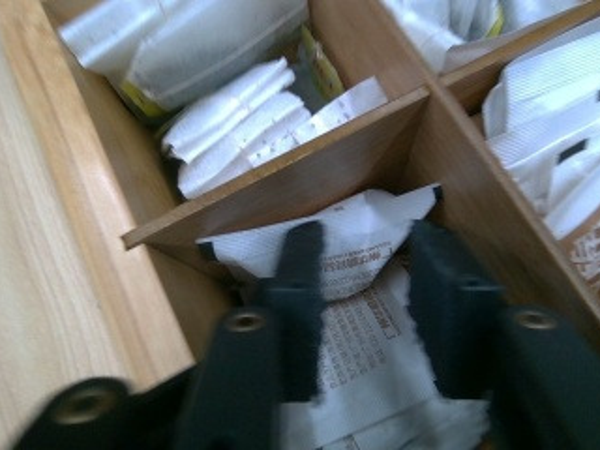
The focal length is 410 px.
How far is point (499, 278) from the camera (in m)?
0.084
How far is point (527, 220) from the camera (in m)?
0.079
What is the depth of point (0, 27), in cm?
9.6
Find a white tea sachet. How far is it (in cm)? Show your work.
Pixel: (349, 248)
Endpoints: (317, 213), (342, 299)
Apparent size = √((342 − 317)² + (299 − 213)²) = 90 px
Actual size ≈ 2.1 cm
Depth = focal length × actual size / apparent size = 410 × 2.1 / 90 = 9.6 cm
